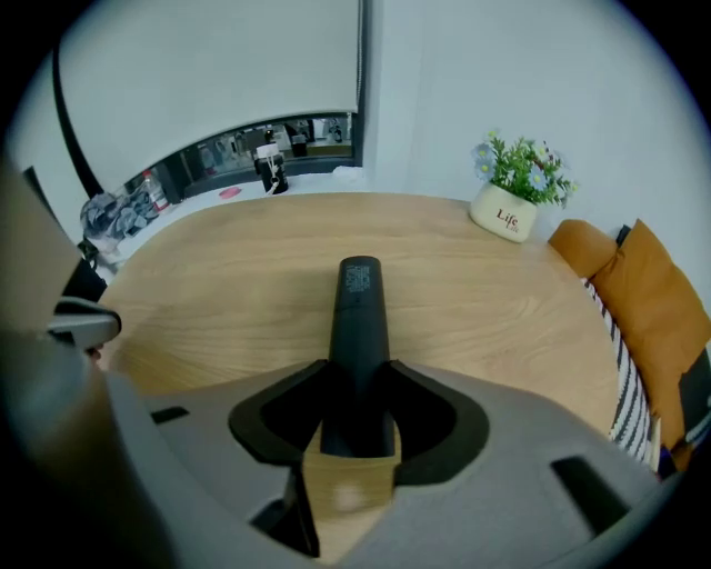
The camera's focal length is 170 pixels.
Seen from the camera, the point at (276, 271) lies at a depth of 0.176 m.
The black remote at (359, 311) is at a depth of 0.117 m.
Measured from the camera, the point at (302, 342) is 0.126 m away.
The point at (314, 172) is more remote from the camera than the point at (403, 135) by 0.307 m.
